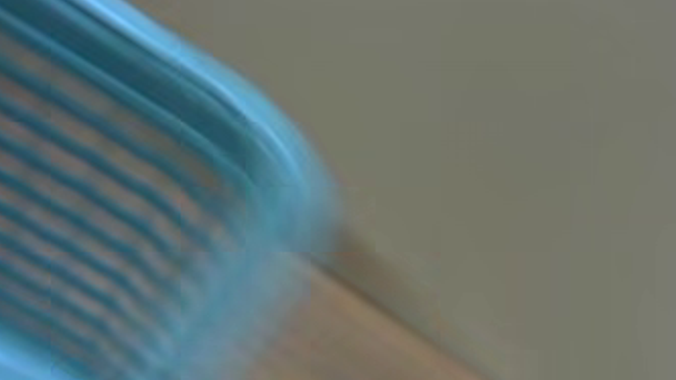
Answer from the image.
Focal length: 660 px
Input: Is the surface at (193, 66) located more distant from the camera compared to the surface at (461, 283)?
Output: no
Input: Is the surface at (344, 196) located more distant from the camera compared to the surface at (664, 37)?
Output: yes
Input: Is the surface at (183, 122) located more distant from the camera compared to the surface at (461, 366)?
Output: no
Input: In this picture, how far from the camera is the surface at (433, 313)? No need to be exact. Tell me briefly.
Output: It's about 63 cm away.
